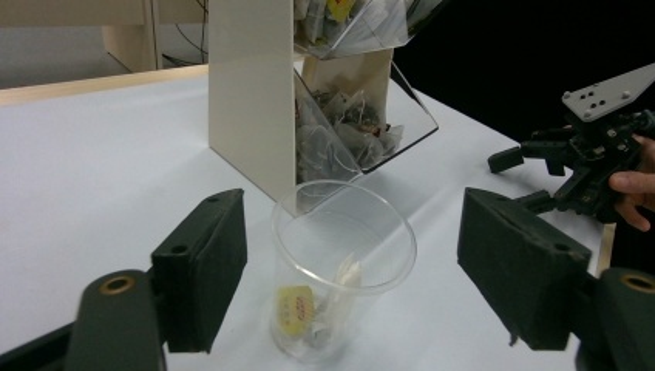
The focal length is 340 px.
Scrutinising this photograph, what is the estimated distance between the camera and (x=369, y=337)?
22.1cm

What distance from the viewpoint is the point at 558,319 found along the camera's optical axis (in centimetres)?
7.0

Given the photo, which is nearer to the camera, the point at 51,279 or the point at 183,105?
the point at 51,279

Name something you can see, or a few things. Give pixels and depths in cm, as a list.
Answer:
- yellow tag [297,303]: 15.3 cm
- tea bag [335,291]: 13.2 cm

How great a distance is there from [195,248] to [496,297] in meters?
0.072

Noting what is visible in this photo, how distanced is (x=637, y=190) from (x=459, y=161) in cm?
17.7

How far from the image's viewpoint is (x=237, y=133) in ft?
0.978

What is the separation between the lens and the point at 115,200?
26.0 cm

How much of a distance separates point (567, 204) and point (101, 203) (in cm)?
42.0

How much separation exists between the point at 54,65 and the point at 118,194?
6.343 ft

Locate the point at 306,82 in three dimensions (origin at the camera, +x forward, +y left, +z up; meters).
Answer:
(0.343, 0.022, 0.105)

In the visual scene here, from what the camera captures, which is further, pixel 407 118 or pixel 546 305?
pixel 407 118

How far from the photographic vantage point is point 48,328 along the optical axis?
183 mm

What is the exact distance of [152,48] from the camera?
60.08 inches

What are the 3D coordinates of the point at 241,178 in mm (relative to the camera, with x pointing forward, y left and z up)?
(314, 80, 7)

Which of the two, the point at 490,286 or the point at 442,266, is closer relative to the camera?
the point at 490,286

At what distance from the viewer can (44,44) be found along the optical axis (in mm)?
1795

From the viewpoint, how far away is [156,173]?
0.962 feet
